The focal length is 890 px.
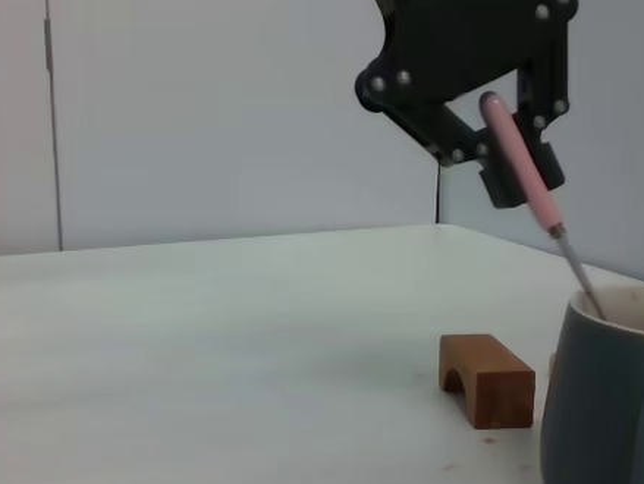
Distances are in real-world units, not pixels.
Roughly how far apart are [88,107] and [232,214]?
0.584ft

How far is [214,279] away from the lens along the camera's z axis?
72.8 cm

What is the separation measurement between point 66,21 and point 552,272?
49.0 centimetres

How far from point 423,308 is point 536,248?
0.274 metres

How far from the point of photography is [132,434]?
16.52 inches

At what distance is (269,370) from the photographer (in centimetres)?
51.2

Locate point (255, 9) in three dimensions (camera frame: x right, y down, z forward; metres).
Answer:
(-0.065, -0.228, 0.874)

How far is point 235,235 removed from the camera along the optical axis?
91.3 centimetres

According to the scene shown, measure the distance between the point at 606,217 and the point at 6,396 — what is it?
539 mm

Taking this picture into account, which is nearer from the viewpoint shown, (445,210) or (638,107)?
(638,107)

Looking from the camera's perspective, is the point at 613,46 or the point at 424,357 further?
the point at 613,46

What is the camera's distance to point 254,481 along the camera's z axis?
37.5 centimetres

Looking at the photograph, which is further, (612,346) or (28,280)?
(28,280)

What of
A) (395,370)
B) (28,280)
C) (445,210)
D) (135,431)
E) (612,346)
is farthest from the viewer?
(445,210)

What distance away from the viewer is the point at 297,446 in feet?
1.351

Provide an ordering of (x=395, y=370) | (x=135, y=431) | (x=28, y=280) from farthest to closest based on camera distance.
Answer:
1. (x=28, y=280)
2. (x=395, y=370)
3. (x=135, y=431)

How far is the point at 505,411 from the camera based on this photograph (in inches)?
17.14

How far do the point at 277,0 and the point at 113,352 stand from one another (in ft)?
1.535

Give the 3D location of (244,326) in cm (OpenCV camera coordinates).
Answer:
(-5.3, 5.7, 59.7)

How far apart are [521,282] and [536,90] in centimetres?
39.5

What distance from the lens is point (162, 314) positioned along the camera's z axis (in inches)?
24.43

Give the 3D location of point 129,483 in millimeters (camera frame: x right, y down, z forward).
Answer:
(-80, 101, 370)

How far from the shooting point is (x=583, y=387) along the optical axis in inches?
12.71
